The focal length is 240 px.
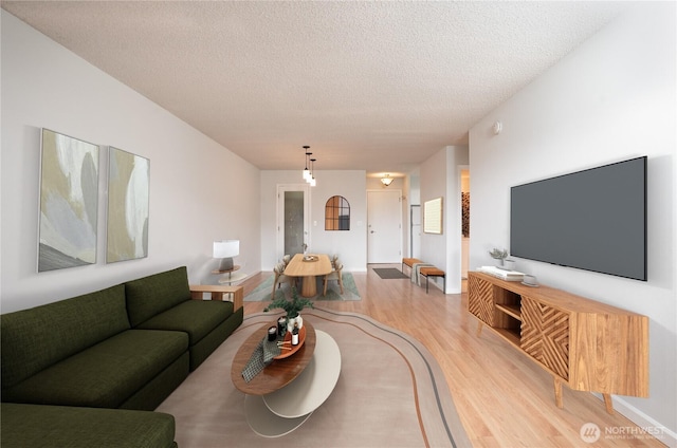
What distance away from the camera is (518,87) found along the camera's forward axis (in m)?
2.50

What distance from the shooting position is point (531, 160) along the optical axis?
2.44 meters

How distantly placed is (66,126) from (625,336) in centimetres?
429

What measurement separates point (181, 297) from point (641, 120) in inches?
164

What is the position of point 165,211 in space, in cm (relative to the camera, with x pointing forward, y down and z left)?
(296, -15, 214)

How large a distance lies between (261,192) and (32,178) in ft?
15.4

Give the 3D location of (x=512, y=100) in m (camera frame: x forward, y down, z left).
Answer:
(2.70, -1.39, -1.97)

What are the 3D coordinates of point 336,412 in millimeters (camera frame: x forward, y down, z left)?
(1651, 1306, 11)

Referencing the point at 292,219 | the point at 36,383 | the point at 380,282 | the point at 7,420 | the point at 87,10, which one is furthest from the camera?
the point at 292,219

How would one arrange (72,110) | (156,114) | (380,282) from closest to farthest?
(72,110) → (156,114) → (380,282)

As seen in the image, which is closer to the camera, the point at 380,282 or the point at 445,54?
the point at 445,54

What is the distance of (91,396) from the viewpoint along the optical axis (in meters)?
1.29

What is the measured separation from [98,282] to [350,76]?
118 inches

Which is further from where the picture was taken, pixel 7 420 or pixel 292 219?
pixel 292 219

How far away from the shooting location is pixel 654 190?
1.48m

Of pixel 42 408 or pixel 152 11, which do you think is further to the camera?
pixel 152 11

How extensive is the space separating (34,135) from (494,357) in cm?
424

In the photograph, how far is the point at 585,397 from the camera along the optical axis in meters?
1.81

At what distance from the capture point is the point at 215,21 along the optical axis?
168 cm

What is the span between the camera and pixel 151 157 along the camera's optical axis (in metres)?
2.76

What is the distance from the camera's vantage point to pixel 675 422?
4.60 feet

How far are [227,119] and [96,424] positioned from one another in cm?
323

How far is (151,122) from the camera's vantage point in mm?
2781
